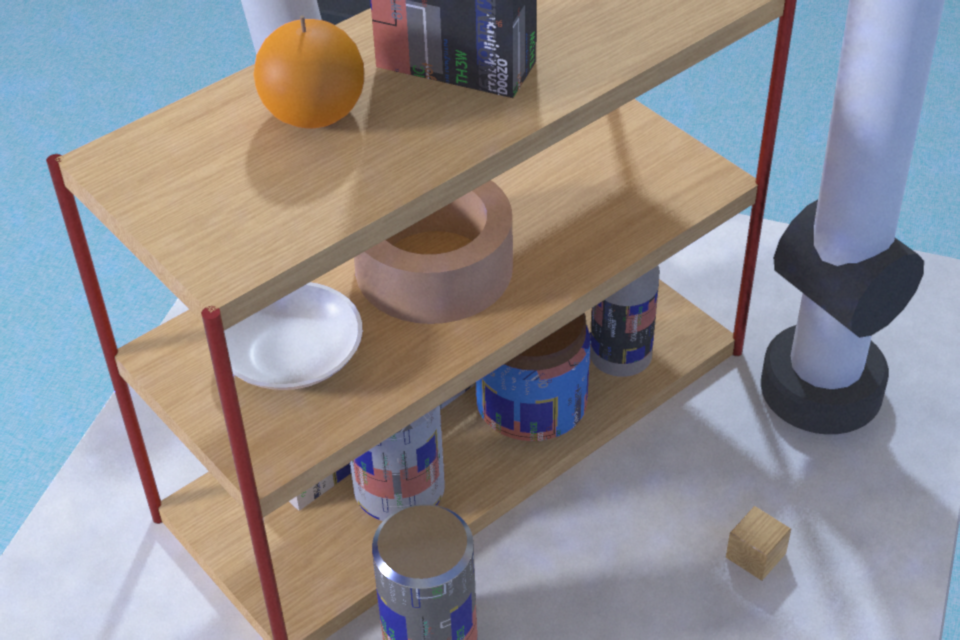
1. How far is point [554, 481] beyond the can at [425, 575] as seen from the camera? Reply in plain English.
8.0 in farther.
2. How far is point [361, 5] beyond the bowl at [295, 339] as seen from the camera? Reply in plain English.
62.1 in farther.
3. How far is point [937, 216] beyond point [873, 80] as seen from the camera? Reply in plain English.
61.7 in farther.
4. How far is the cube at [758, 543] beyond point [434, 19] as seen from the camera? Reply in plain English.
6.8 in farther.
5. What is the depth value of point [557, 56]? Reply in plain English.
Roughly 37.0 in from the viewpoint.
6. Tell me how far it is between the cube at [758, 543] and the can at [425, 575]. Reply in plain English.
~10.4 in
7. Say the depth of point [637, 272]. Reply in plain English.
That's 41.6 in.
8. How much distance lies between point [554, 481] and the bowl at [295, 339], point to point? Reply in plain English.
Close to 10.2 in.
